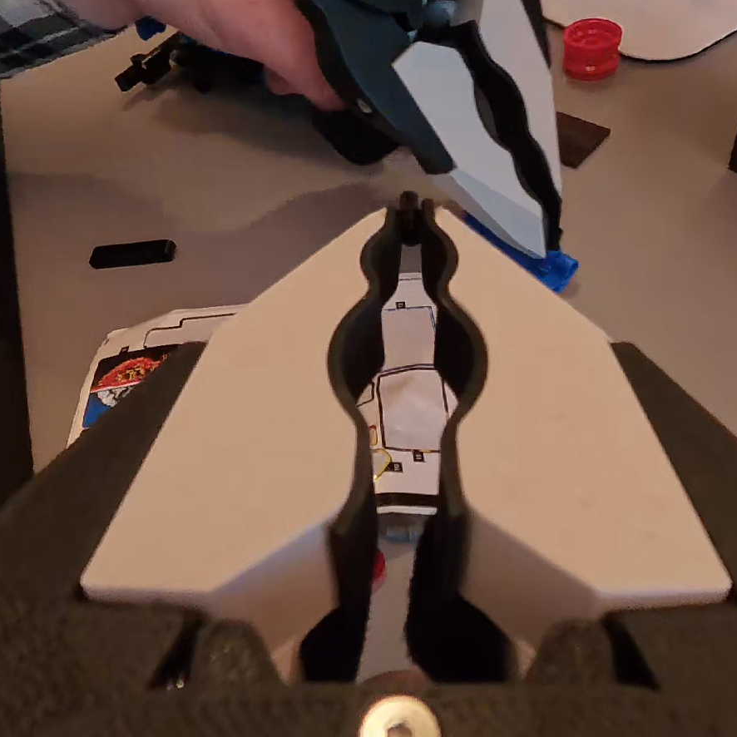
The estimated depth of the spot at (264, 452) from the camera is 0.080 m.
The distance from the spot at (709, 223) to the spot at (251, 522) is 0.262 m.
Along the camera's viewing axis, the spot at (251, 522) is 0.074 m out.
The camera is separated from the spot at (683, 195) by 0.279 m.
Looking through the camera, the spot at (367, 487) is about 0.076 m away.
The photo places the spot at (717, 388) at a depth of 0.227 m.
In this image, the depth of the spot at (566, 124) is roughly 0.318 m.
